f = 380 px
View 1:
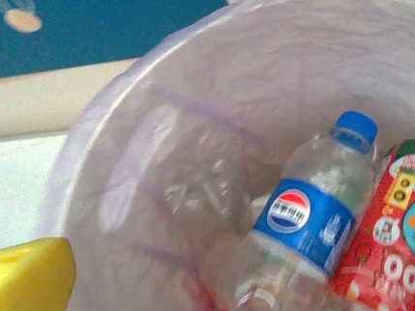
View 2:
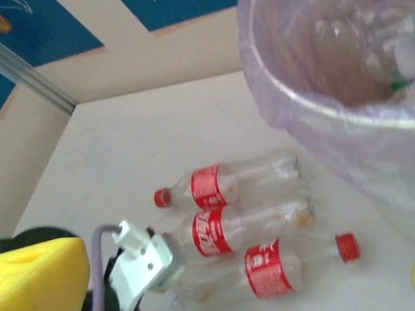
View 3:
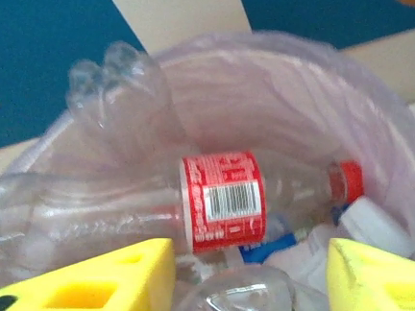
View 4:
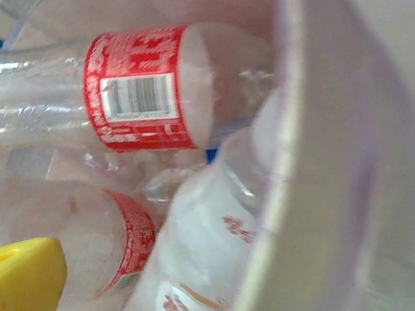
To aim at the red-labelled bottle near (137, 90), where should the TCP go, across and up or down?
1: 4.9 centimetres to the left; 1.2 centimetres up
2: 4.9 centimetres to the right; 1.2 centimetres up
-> 1
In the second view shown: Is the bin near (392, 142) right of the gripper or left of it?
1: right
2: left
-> 1
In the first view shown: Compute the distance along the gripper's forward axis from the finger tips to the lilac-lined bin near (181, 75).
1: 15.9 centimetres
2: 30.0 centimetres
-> 1
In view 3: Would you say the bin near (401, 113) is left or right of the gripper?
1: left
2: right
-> 2
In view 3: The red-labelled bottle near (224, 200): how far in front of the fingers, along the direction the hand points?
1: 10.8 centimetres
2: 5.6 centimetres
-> 1
